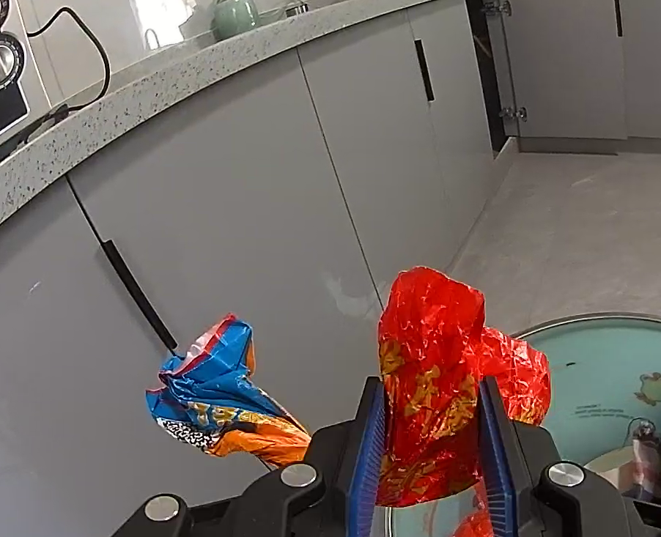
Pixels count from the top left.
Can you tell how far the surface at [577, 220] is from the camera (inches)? 49.0 in
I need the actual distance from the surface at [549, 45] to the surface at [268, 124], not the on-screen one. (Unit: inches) 52.9 in
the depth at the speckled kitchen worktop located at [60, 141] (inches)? 13.8 in
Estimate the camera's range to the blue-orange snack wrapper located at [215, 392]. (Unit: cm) 14.7 cm
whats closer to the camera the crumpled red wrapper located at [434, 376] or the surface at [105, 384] the crumpled red wrapper located at [434, 376]
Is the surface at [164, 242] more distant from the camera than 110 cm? no
